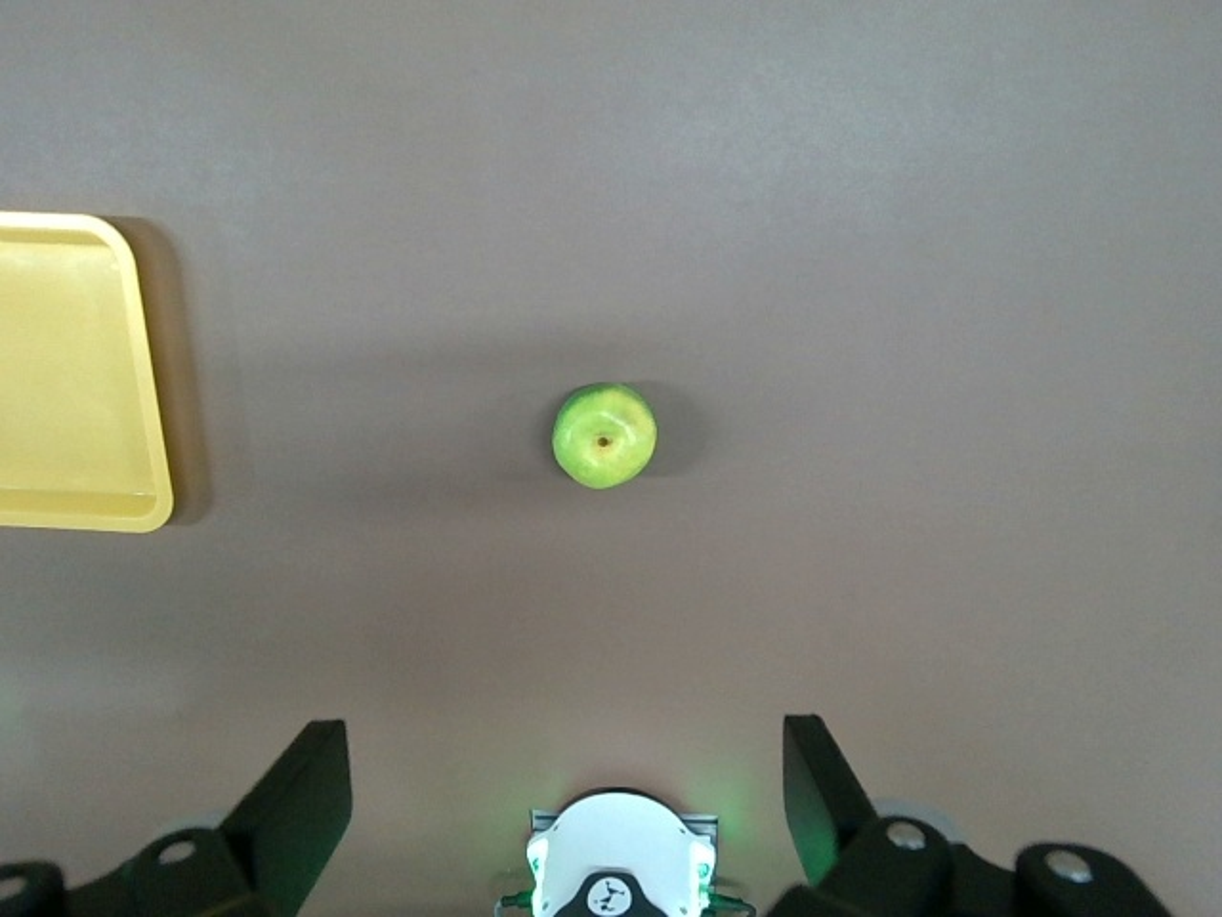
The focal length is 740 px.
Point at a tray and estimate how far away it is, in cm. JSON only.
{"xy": [83, 444], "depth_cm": 65.1}
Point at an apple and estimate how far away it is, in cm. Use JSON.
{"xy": [604, 438], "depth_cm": 55.5}
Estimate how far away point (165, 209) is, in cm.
58.5
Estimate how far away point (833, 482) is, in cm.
61.9
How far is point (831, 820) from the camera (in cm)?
11.4
